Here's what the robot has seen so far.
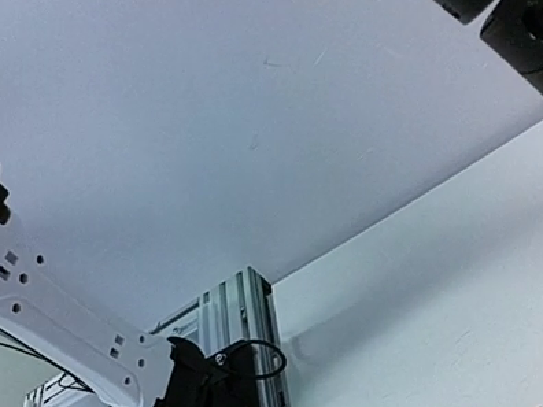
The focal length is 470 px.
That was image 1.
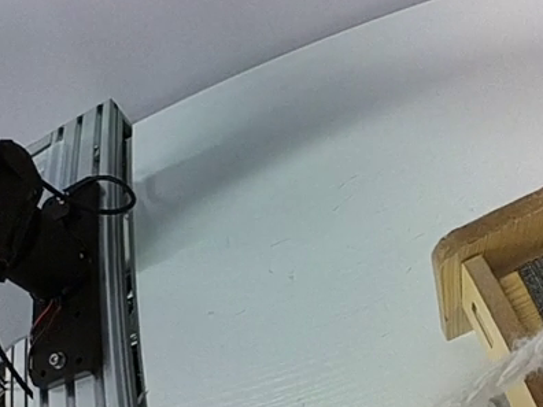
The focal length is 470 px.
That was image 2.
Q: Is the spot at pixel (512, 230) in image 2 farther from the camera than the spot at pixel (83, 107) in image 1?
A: No
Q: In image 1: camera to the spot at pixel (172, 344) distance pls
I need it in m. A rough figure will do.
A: 0.37 metres
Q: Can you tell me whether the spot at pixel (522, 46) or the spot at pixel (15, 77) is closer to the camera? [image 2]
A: The spot at pixel (522, 46)
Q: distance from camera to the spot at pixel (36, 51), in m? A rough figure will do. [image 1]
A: 0.39 metres
